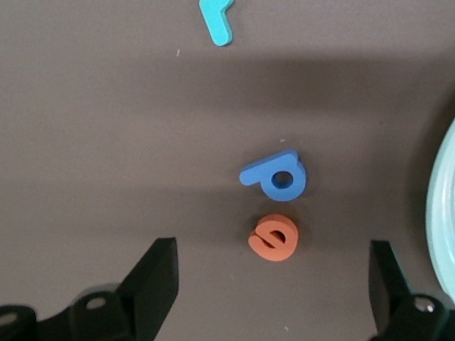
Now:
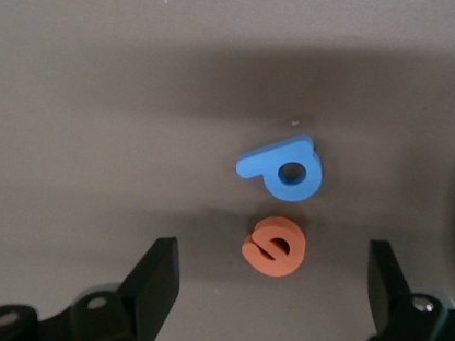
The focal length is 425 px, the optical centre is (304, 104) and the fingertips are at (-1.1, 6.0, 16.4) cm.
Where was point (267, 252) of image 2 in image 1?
[268, 242]
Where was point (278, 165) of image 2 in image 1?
[271, 174]
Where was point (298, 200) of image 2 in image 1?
[288, 200]
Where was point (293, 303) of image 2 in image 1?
[293, 282]
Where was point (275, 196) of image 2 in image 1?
[270, 198]
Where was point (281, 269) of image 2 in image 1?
[280, 255]
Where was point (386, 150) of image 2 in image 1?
[355, 156]
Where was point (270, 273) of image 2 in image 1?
[272, 259]
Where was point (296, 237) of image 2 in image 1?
[290, 229]
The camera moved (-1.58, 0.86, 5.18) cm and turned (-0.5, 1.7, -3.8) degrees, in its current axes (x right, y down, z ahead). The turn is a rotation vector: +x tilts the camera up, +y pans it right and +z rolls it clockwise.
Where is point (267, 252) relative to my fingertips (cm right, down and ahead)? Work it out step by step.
Match in image 1: (268, 242)
Lens distortion: small
With the camera's turn undone = (268, 242) rotated by (0.5, -1.7, 3.8) degrees = (246, 235)
Shift in x = 246 − 267 = -21 px
Pixels from centre = 246 − 304 = -58 px
Depth = (focal length × move right − pixels from centre × move ahead) / shift = (425 × (-1.58) − (-58) × 5.18) / (-21) = (-671.5 − (-300.44)) / (-21) = -371.06 / (-21) = 17.7 cm
Right of the camera = (x − centre x) × depth / focal length = (267 − 304) × 17.7 / 425 = -1.5 cm
Down from the camera = (y − centre y) × depth / focal length = (252 − 104) × 17.7 / 425 = 6.2 cm
Offset = (right, down, depth) − fingertips = (-1.5, 6.2, 17.7) − (-1.1, 6.0, 16.4) = (-0.4, 0.2, 1.3) cm
Between the fingers? maybe
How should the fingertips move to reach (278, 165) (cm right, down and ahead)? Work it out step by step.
Match in image 1: (271, 174)
Lens distortion: small
With the camera's turn undone = (271, 174) rotated by (0.5, -1.7, 3.8) degrees = (254, 168)
Shift in x = 254 − 278 = -24 px
Pixels from centre = 254 − 304 = -50 px
Depth = (focal length × move right − pixels from centre × move ahead) / shift = (425 × (-1.58) − (-50) × 5.18) / (-24) = (-671.5 − (-259)) / (-24) = -412.5 / (-24) = 17.2 cm
Right of the camera = (x − centre x) × depth / focal length = (278 − 304) × 17.2 / 425 = -1.1 cm
Down from the camera = (y − centre y) × depth / focal length = (165 − 104) × 17.2 / 425 = 2.5 cm
Offset = (right, down, depth) − fingertips = (-1.1, 2.5, 17.2) − (-1.1, 6.0, 16.4) = (0.0, -3.5, 0.8) cm
Between the fingers? no
